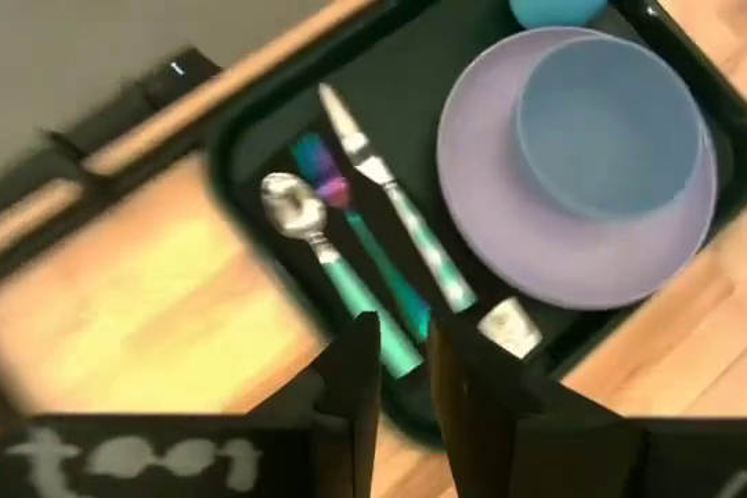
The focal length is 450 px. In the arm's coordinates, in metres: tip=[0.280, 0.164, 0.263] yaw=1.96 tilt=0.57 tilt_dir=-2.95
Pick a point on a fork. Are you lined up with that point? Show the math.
Fork: at (327, 169)
Going straight down, the gripper lands at: (338, 344)
Offset right in the image ≈ -0.014 m
Offset up in the image ≈ 0.154 m
Image right, in the arm's axes = (cos(yaw), sin(yaw)) = (cos(1.96), sin(1.96)) = (-0.379, 0.925)
Image up, in the arm's axes = (-sin(yaw), cos(yaw)) = (-0.925, -0.379)
Move = offset right × image right + offset up × image up = -0.014 × (-0.379, 0.925) + 0.154 × (-0.925, -0.379) = (-0.137, -0.071) m
New position = tip + move = (0.280, 0.164) + (-0.137, -0.071) = (0.143, 0.093) m
Distance to move = √((-0.137)² + (-0.071)²) = 0.154 m
Lined up (within 0.02 m)? 0.154 ≥ 0.02, so no
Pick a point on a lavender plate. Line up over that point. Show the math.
Lavender plate: at (489, 208)
Going straight down, the gripper lands at: (338, 344)
Offset right in the image ≈ 0.134 m
Offset up in the image ≈ 0.122 m
Image right, in the arm's axes = (cos(yaw), sin(yaw)) = (cos(1.96), sin(1.96)) = (-0.379, 0.925)
Image up, in the arm's axes = (-sin(yaw), cos(yaw)) = (-0.925, -0.379)
Move = offset right × image right + offset up × image up = 0.134 × (-0.379, 0.925) + 0.122 × (-0.925, -0.379) = (-0.164, 0.078) m
New position = tip + move = (0.280, 0.164) + (-0.164, 0.078) = (0.116, 0.242) m
Distance to move = √((-0.164)² + 0.078²) = 0.182 m
Lined up already (within 0.02 m)? 0.182 ≥ 0.02, so no
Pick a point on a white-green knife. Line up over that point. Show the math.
White-green knife: at (399, 208)
Going straight down, the gripper lands at: (338, 344)
Offset right in the image ≈ 0.052 m
Offset up in the image ≈ 0.120 m
Image right, in the arm's axes = (cos(yaw), sin(yaw)) = (cos(1.96), sin(1.96)) = (-0.379, 0.925)
Image up, in the arm's axes = (-sin(yaw), cos(yaw)) = (-0.925, -0.379)
Move = offset right × image right + offset up × image up = 0.052 × (-0.379, 0.925) + 0.120 × (-0.925, -0.379) = (-0.131, 0.003) m
New position = tip + move = (0.280, 0.164) + (-0.131, 0.003) = (0.149, 0.167) m
Distance to move = √((-0.131)² + 0.003²) = 0.131 m
Lined up already (within 0.02 m)? 0.131 ≥ 0.02, so no
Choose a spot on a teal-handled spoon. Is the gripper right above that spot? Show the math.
Teal-handled spoon: at (291, 206)
Going straight down, the gripper lands at: (338, 344)
Offset right in the image ≈ -0.044 m
Offset up in the image ≈ 0.116 m
Image right, in the arm's axes = (cos(yaw), sin(yaw)) = (cos(1.96), sin(1.96)) = (-0.379, 0.925)
Image up, in the arm's axes = (-sin(yaw), cos(yaw)) = (-0.925, -0.379)
Move = offset right × image right + offset up × image up = -0.044 × (-0.379, 0.925) + 0.116 × (-0.925, -0.379) = (-0.091, -0.085) m
New position = tip + move = (0.280, 0.164) + (-0.091, -0.085) = (0.189, 0.079) m
Distance to move = √((-0.091)² + (-0.085)²) = 0.125 m
Lined up (within 0.02 m)? 0.125 ≥ 0.02, so no
